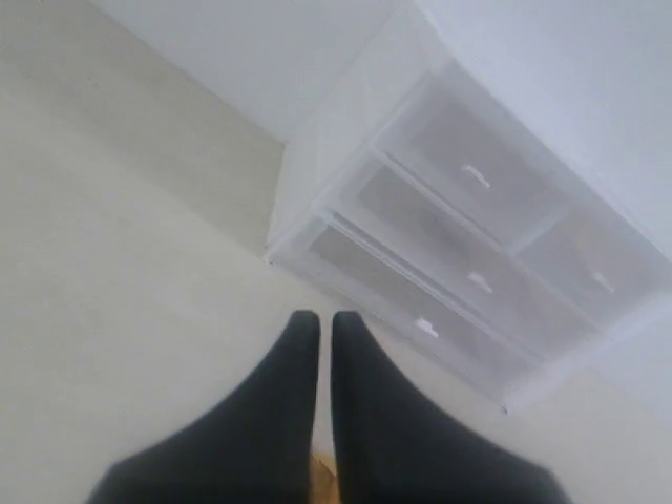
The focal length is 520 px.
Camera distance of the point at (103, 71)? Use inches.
Around 19.5 in.

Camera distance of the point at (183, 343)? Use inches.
Around 13.1 in.

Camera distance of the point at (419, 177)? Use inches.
Around 15.7 in.

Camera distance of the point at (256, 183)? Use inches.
Around 21.5 in.

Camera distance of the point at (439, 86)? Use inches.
Around 13.9 in.

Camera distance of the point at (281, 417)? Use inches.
Around 2.8 in.

